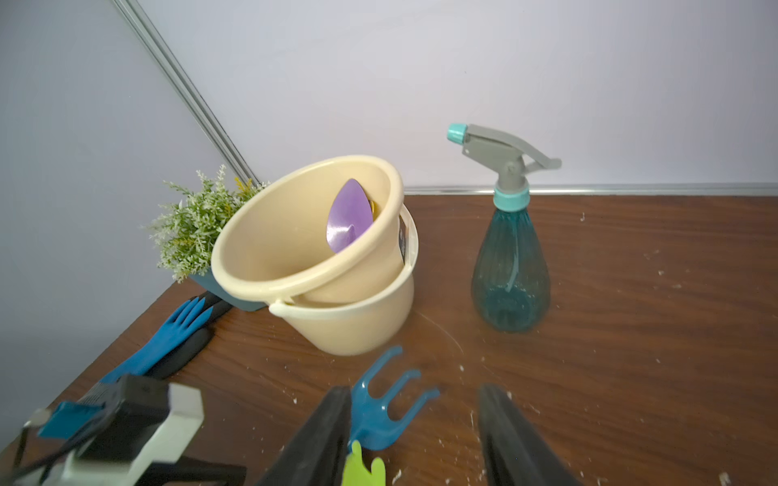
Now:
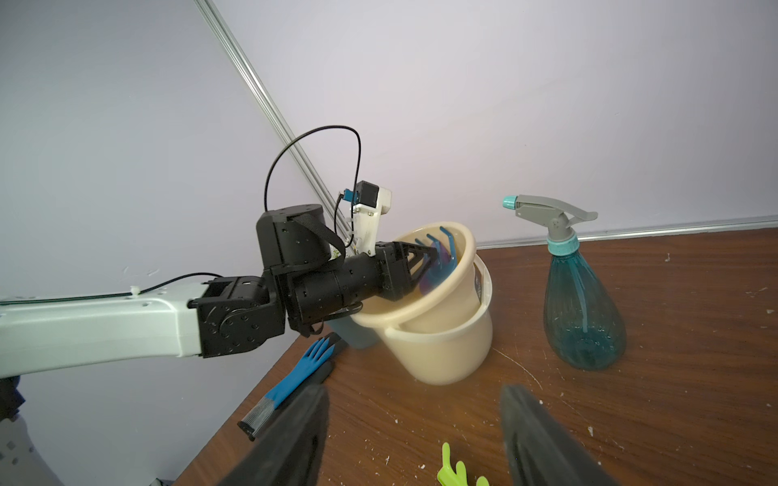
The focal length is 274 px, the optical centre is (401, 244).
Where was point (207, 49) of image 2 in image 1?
out of view
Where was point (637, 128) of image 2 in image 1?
[581, 73]
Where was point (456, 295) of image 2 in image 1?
[375, 255]
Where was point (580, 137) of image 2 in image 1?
[524, 74]
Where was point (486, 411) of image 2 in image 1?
[403, 382]
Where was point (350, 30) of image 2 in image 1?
out of view
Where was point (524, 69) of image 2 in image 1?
out of view
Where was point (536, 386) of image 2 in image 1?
[456, 351]
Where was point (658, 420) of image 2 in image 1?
[571, 382]
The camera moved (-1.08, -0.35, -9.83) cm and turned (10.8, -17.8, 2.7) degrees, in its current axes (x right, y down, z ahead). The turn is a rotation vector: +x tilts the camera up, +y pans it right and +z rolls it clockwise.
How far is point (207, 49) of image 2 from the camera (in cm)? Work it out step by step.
In image 1: out of view, so can't triangulate
Depth by eye ≈ 68.1 cm
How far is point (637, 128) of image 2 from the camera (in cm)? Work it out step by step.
In image 1: (581, 73)
Lens distortion: small, but non-square pixels can throw off triangulation
Depth by eye ≈ 43.2 cm
